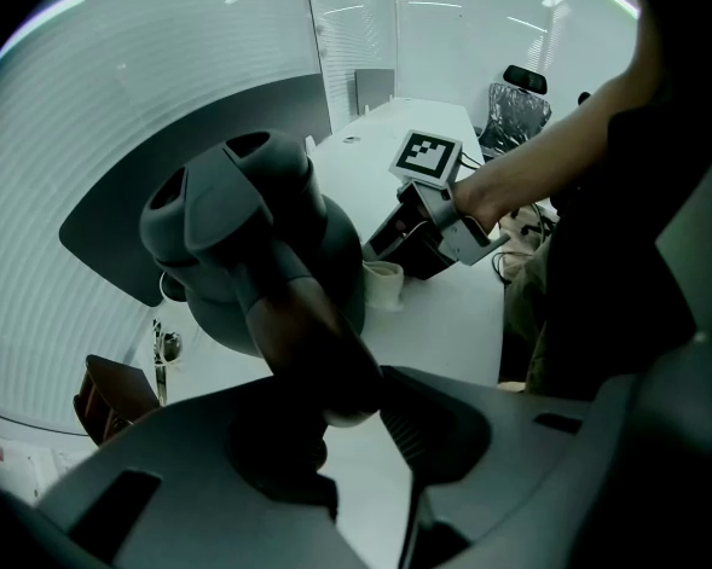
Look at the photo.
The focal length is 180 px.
> What's the spatial distance between the surface at (x=445, y=245) and the surface at (x=394, y=202)? Tell me briefly.
Straight-line distance, the surface at (x=445, y=245) to the surface at (x=394, y=202): 22.2 centimeters.
> What's the spatial distance between the surface at (x=441, y=203) and the surface at (x=453, y=144)? Tell me briefly.
Straight-line distance, the surface at (x=441, y=203) to the surface at (x=453, y=144): 7.5 centimeters.
> What's the spatial distance between the surface at (x=495, y=208) and the surface at (x=487, y=244)? Tell me briefly.
Straight-line distance, the surface at (x=495, y=208) to the surface at (x=487, y=244): 4.1 centimeters.
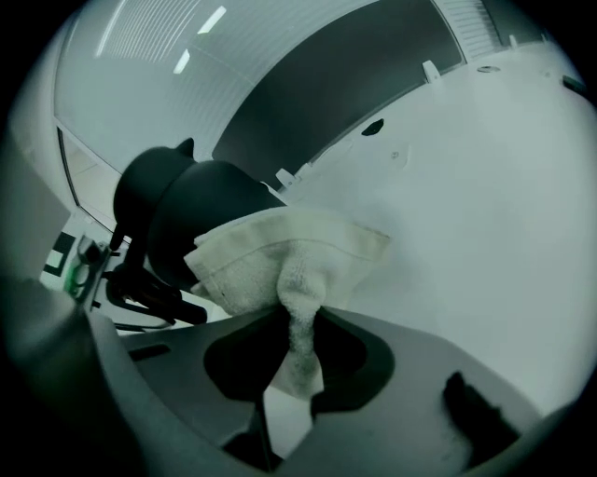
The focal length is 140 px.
> What's the spatial distance between the surface at (x=388, y=190) and the surface at (x=396, y=309)? Tell me briefly.
Straight-line distance, the surface at (x=388, y=190) to the surface at (x=396, y=309): 13.3 centimeters.
> What's the spatial distance between the surface at (x=307, y=188) and the surface at (x=348, y=195)? Tell me briefly.
Straight-line distance, the surface at (x=307, y=188) to the surface at (x=348, y=195): 14.0 centimeters.
> What's the spatial distance between the surface at (x=203, y=129) and the surface at (x=263, y=144)? Tell me briefly.
Straight-line distance, the surface at (x=203, y=129) to the surface at (x=263, y=144): 22.0 centimeters.
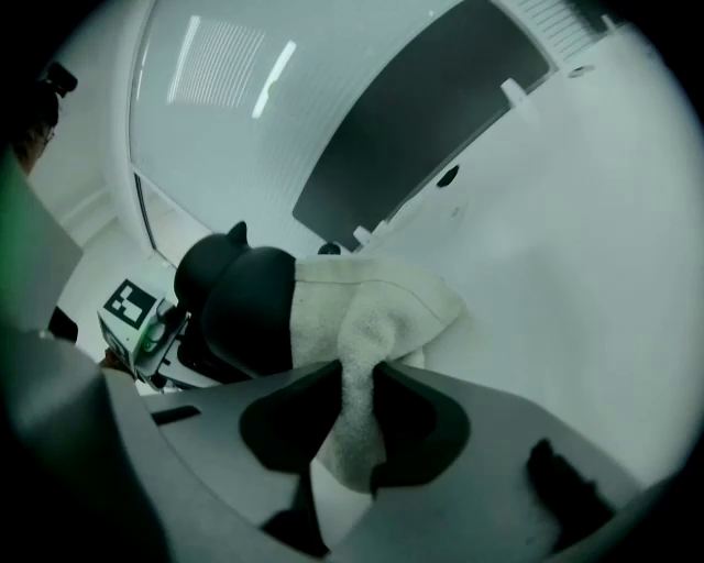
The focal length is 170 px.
> What's the spatial distance between the surface at (x=371, y=346) and the surface at (x=260, y=206)? Tell me briefly.
Straight-line distance, the surface at (x=371, y=346) to the surface at (x=260, y=206): 65.1 centimeters.
> What's the spatial distance between the surface at (x=444, y=356) and the surface at (x=331, y=143)? Tell me briefly.
Straight-line distance, the surface at (x=444, y=356) to the surface at (x=331, y=143): 45.8 centimeters.
> What's the spatial distance between the surface at (x=342, y=419) and the surface at (x=448, y=191)? Tell me briefly.
Straight-line distance, the surface at (x=342, y=419) to the surface at (x=448, y=191): 32.0 centimeters.
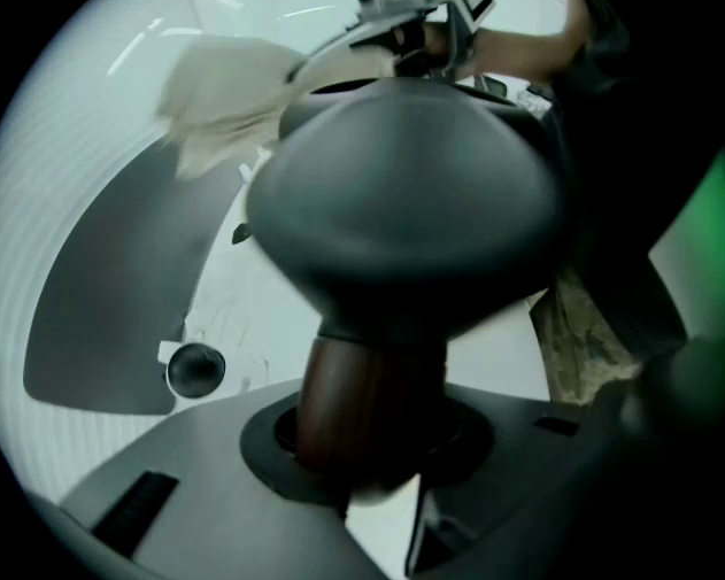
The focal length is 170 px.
> What's the spatial distance between the surface at (x=239, y=264) and the surface at (x=283, y=279)? Tell me briefly.
Straight-line distance, the surface at (x=239, y=264) to the surface at (x=283, y=279): 11.5 centimeters.
> What's the spatial distance between the surface at (x=226, y=285) and the surface at (x=298, y=295)? Tell me briefly.
Straight-line distance, the surface at (x=226, y=285) to the surface at (x=298, y=295): 15.5 centimeters.
> What's the spatial distance between the surface at (x=223, y=260) and the surface at (x=252, y=177)? Tell me briefly.
Straight-line distance, the surface at (x=223, y=260) to the surface at (x=252, y=177): 35.2 centimeters.
